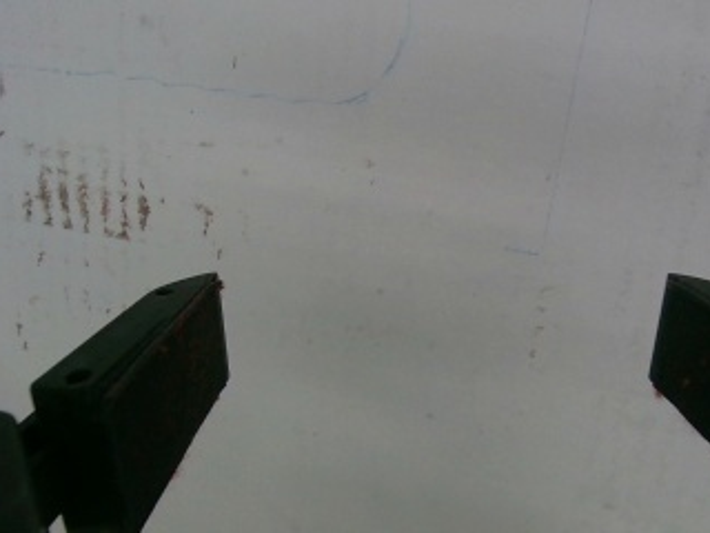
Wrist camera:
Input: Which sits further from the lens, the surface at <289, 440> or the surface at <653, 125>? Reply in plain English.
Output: the surface at <289, 440>
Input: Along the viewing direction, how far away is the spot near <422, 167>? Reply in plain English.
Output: Depth: 0.237 m.
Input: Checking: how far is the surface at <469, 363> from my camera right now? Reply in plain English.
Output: Somewhere near 0.252 m.
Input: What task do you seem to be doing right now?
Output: No clear task can be seen, as your empty gripper is just facing a pale, marked surface.
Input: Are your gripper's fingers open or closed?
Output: They are open, with a wide gap between them.
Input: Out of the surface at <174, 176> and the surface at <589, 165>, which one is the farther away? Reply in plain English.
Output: Probably the surface at <174, 176>.
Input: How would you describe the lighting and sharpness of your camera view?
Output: The view is dim and greyish, with a slightly soft, grainy look.
